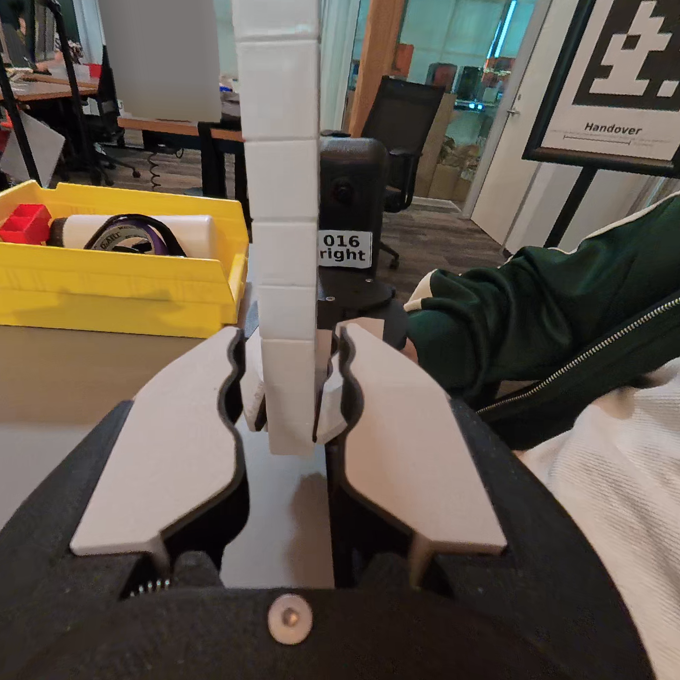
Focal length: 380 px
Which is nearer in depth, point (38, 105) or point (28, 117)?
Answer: point (28, 117)
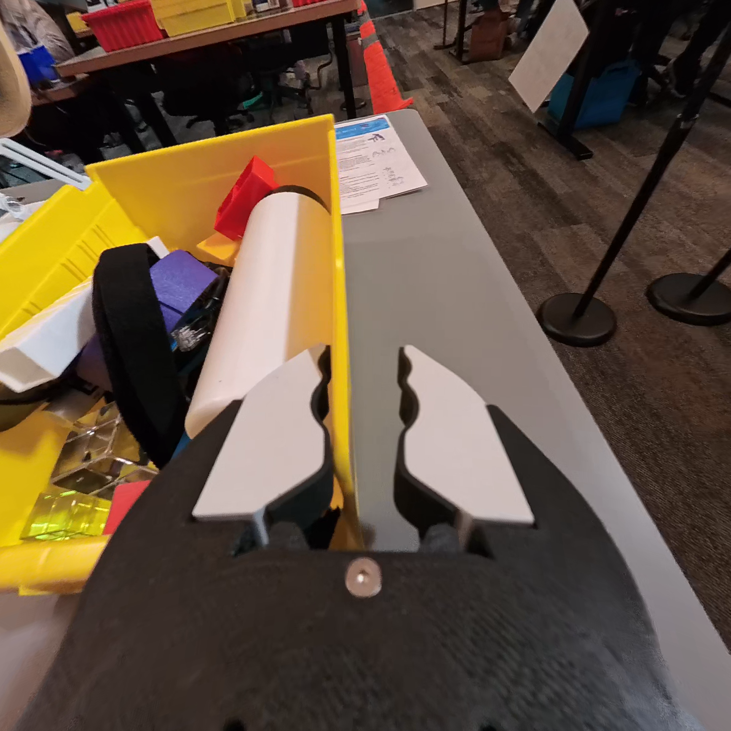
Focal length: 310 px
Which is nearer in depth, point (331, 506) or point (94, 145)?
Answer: point (331, 506)
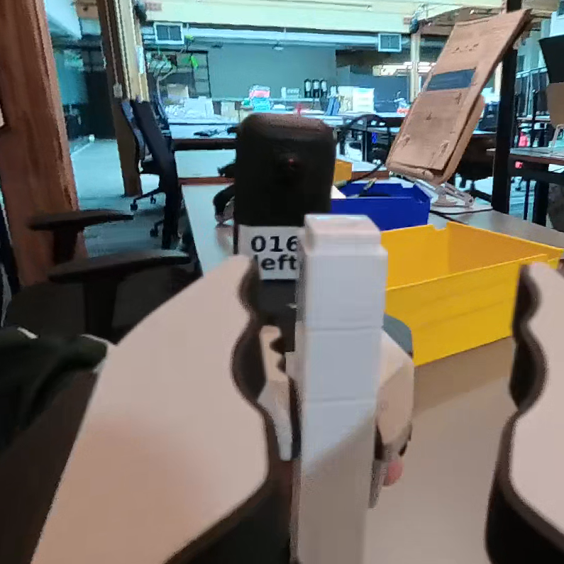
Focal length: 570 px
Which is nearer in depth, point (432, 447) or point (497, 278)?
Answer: point (432, 447)
